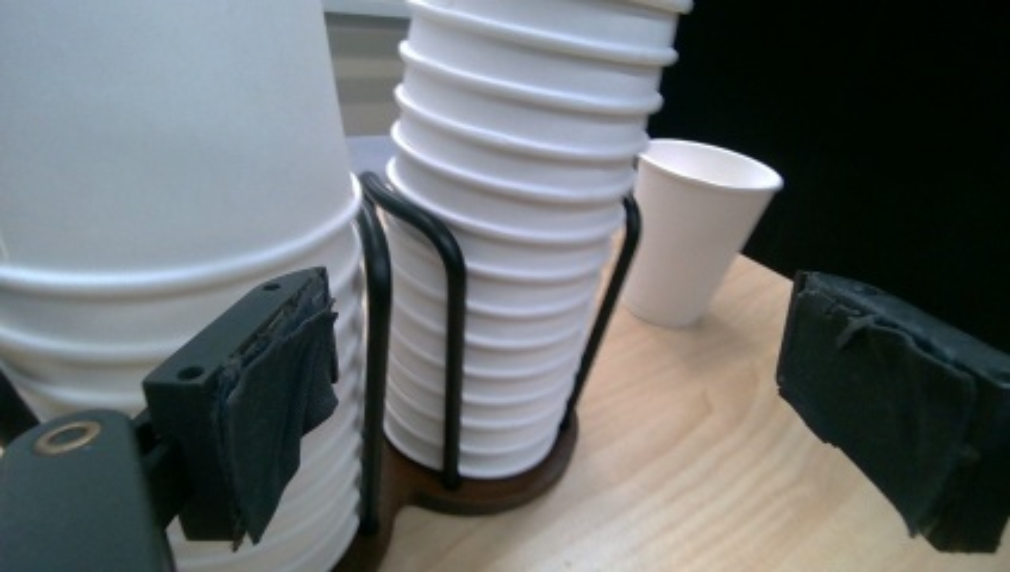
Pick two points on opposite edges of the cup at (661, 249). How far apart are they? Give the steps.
True size ≈ 12.8 cm
Edges: (627, 307), (723, 150)
Apparent size = √((723 - 627)² + (307 - 150)²) = 184 px
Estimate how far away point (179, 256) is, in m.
0.10
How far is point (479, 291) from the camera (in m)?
0.17
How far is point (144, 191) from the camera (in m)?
0.09
